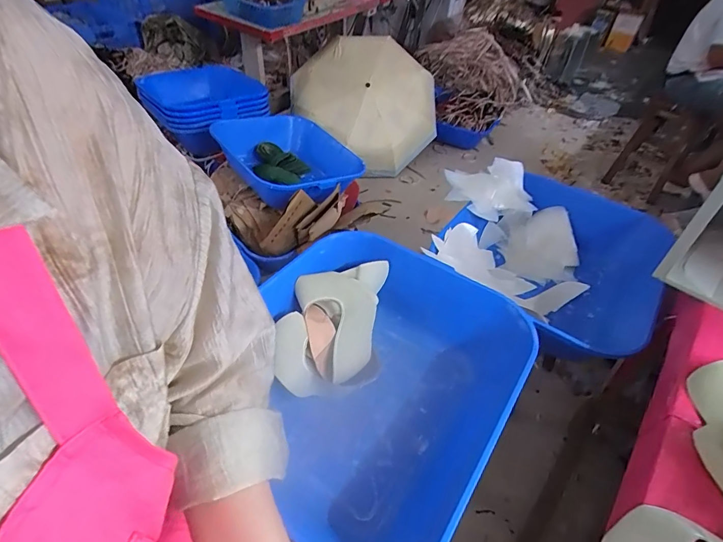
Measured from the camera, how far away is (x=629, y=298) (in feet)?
3.553

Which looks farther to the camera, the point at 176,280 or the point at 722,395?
the point at 722,395

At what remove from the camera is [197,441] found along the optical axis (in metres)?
0.290

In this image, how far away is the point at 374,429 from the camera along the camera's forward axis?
812 millimetres

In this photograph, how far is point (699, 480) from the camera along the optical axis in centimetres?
53.2

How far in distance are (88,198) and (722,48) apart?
2369mm

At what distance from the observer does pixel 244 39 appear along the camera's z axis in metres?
2.351

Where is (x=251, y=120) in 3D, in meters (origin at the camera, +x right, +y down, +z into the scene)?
(-0.605, -0.823, 2.244)

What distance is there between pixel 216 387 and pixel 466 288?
2.265 feet

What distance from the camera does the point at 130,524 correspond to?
0.741 ft

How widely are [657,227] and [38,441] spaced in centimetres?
136.6

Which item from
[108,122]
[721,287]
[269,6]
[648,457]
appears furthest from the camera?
[269,6]

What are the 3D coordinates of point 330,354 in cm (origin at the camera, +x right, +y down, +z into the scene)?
(-6.5, 17.5, 85.4)

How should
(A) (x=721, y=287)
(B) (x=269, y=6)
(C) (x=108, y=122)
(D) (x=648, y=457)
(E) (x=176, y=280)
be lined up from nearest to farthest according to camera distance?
1. (C) (x=108, y=122)
2. (E) (x=176, y=280)
3. (D) (x=648, y=457)
4. (A) (x=721, y=287)
5. (B) (x=269, y=6)

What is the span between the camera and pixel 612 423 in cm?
139.2

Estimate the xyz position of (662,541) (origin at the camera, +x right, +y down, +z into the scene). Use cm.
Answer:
(33.6, 30.2, 45.7)

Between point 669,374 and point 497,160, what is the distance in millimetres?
817

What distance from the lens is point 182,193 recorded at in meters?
0.226

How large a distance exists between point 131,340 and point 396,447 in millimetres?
683

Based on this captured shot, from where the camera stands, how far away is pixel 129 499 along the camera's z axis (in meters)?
0.222

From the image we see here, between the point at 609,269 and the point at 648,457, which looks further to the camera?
the point at 609,269

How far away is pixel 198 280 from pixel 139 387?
0.065 meters

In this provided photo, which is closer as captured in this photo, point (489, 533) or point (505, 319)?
point (505, 319)
